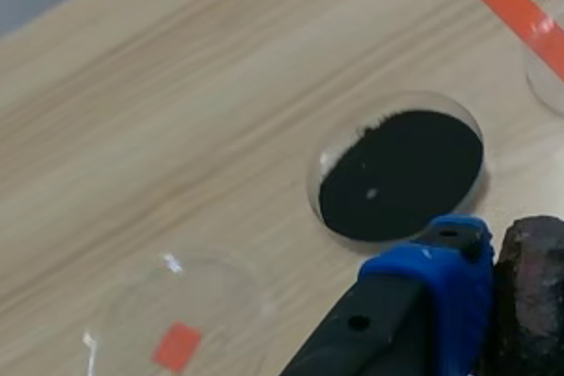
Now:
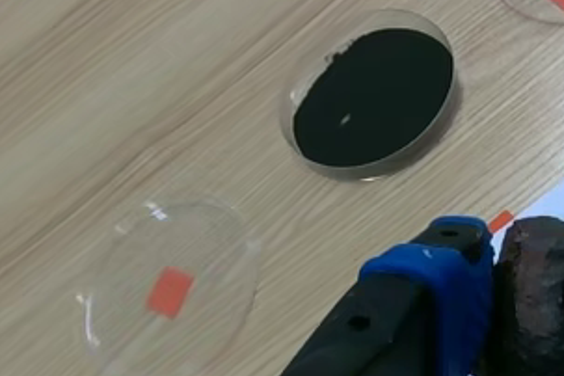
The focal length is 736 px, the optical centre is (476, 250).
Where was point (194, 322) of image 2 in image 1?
out of view
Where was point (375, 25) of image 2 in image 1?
[408, 104]
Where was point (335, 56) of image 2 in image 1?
[367, 130]
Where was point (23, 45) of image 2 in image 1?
[57, 81]
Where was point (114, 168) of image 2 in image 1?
[134, 214]
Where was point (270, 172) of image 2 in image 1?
[292, 237]
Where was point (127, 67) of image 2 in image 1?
[158, 116]
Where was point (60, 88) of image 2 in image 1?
[89, 128]
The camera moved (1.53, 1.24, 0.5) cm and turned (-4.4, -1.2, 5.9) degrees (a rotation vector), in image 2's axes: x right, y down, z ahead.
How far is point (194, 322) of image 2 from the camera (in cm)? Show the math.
In image 1: out of view, so can't triangulate
Depth by eye ≈ 32.7 cm
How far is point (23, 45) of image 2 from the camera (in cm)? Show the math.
In image 1: (57, 81)
Lens distortion: too large to triangulate
Depth by eye ≈ 44.6 cm
